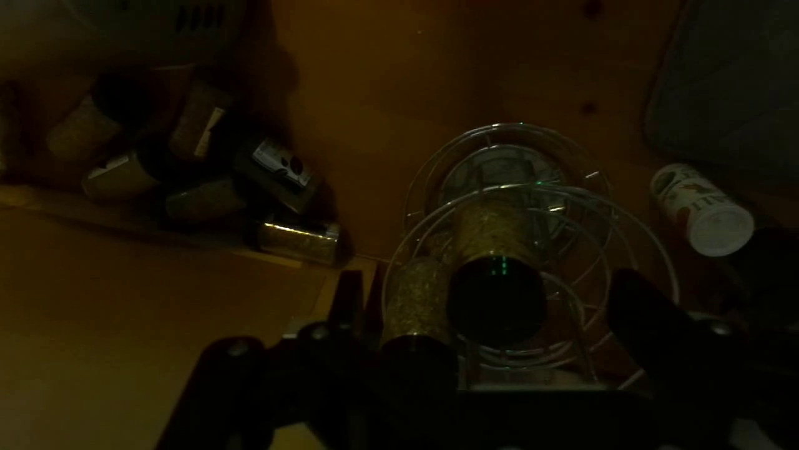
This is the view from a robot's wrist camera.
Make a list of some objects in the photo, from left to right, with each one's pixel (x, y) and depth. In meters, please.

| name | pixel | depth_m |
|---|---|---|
| spice jar | [11, 147] | 0.445 |
| spice jar | [113, 104] | 0.397 |
| spice jar | [133, 172] | 0.415 |
| spice jar | [205, 105] | 0.380 |
| spice jar | [221, 196] | 0.425 |
| spice jar | [259, 159] | 0.396 |
| spice jar | [288, 235] | 0.442 |
| spice jar | [416, 298] | 0.264 |
| spice jar | [497, 296] | 0.202 |
| white cylindrical container | [711, 222] | 0.328 |
| gray quilted mat | [726, 92] | 0.362 |

